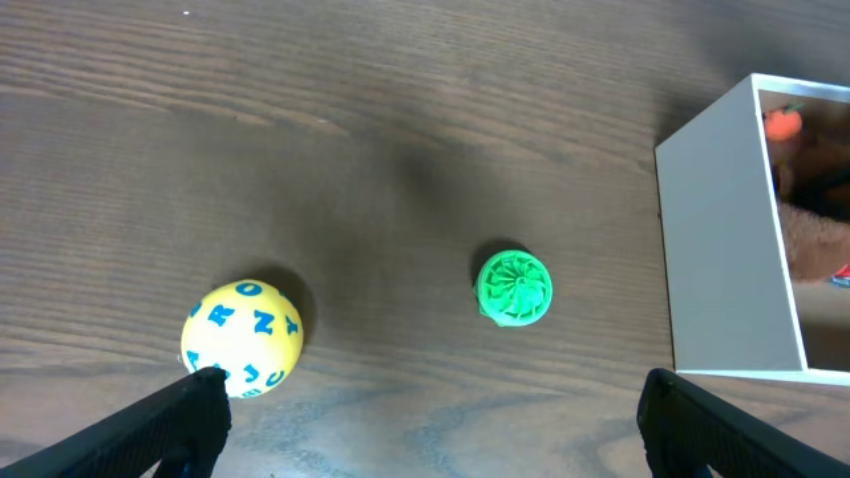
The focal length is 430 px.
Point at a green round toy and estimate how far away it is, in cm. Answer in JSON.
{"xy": [514, 280], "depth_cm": 29.2}
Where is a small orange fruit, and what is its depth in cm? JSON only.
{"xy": [784, 120], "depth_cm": 29.8}
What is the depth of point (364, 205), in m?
0.323
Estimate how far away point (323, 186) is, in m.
0.323
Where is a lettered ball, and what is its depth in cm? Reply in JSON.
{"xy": [243, 331], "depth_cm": 22.8}
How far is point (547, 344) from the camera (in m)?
0.311
